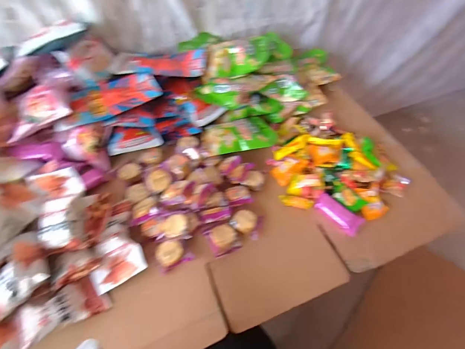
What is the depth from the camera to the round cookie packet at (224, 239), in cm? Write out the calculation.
Edge pixels: (214, 224), (228, 253)
Physical span across the line of sight ~ 5.6 cm
Span in the image = sqrt((228 - 214)**2 + (253 - 224)**2) = 32 px
Focal length ~ 280 px
Distance = focal length * physical span / span in the image = 280 * 5.6 / 32 = 49.0 cm
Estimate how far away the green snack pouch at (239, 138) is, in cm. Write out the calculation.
Edge pixels: (202, 143), (276, 131)
Physical span across the line of sight ~ 16.3 cm
Span in the image = sqrt((276 - 202)**2 + (143 - 131)**2) = 75 px
Distance = focal length * physical span / span in the image = 280 * 16.3 / 75 = 60.9 cm
